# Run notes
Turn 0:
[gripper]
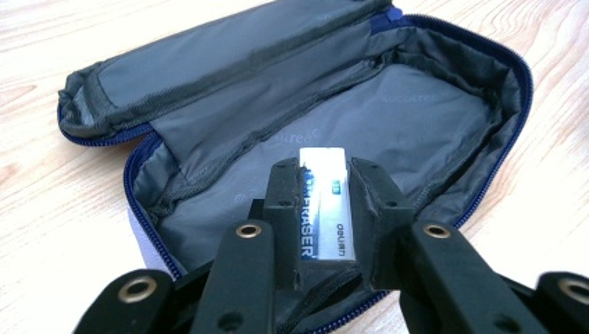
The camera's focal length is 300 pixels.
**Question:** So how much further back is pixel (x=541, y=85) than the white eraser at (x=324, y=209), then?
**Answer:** 13.2 cm

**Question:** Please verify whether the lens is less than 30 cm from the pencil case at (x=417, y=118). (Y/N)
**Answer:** Y

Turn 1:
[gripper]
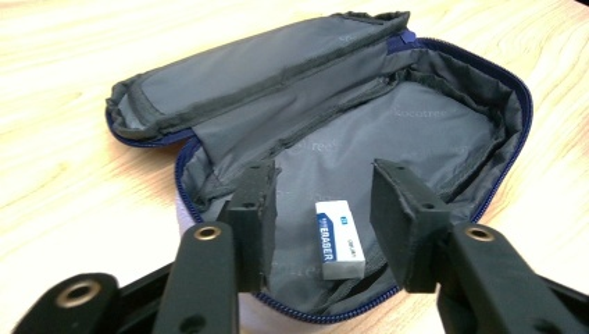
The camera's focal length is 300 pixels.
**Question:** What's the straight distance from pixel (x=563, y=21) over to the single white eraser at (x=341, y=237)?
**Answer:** 38.9 cm

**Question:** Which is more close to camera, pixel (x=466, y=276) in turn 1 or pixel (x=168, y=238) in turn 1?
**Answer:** pixel (x=466, y=276) in turn 1

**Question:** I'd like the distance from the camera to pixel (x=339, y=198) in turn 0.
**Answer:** 10.6 cm

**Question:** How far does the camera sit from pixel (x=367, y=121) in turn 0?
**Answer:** 19.1 cm

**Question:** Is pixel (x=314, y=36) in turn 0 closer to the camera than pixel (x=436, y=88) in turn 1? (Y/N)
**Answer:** Y

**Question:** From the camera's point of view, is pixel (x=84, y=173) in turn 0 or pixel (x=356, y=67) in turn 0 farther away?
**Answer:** pixel (x=356, y=67) in turn 0

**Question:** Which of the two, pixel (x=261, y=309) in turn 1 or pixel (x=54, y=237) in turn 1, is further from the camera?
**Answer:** pixel (x=54, y=237) in turn 1

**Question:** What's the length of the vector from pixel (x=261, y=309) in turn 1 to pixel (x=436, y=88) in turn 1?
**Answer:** 21.7 cm

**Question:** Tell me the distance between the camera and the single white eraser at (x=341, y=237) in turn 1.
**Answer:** 14.6 cm

